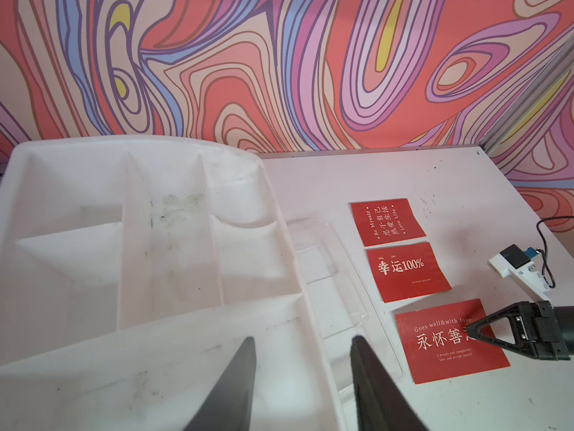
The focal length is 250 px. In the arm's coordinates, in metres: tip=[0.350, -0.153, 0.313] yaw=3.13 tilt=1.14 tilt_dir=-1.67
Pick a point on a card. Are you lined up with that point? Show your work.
Card: pixel (407, 272)
Where the gripper would land if lowered straight down: (276, 379)
Gap right in the image ~ 0.258 m
Gap up in the image ~ 0.185 m
Image right, in the arm's axes = (cos(yaw), sin(yaw)) = (cos(3.13), sin(3.13)) = (-1.000, 0.012)
Image up, in the arm's axes = (-sin(yaw), cos(yaw)) = (-0.012, -1.000)
Move = gap right * image right + gap up * image up = 0.258 * (-1.000, 0.012) + 0.185 * (-0.012, -1.000) = (-0.260, -0.182) m
Goal = tip + move = (0.350, -0.153) + (-0.260, -0.182) = (0.090, -0.335) m
Length of the move = sqrt((-0.260)**2 + (-0.182)**2) = 0.317 m
Lined up (within 0.02 m)? 0.317 >= 0.02, so no
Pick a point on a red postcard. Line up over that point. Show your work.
Red postcard: pixel (444, 355)
Where the gripper would land if lowered straight down: (276, 379)
Gap right in the image ~ 0.289 m
Gap up in the image ~ 0.054 m
Image right, in the arm's axes = (cos(yaw), sin(yaw)) = (cos(3.13), sin(3.13)) = (-1.000, 0.012)
Image up, in the arm's axes = (-sin(yaw), cos(yaw)) = (-0.012, -1.000)
Move = gap right * image right + gap up * image up = 0.289 * (-1.000, 0.012) + 0.054 * (-0.012, -1.000) = (-0.290, -0.051) m
Goal = tip + move = (0.350, -0.153) + (-0.290, -0.051) = (0.060, -0.204) m
Length of the move = sqrt((-0.290)**2 + (-0.051)**2) = 0.294 m
Lined up already (within 0.02 m)? 0.294 >= 0.02, so no
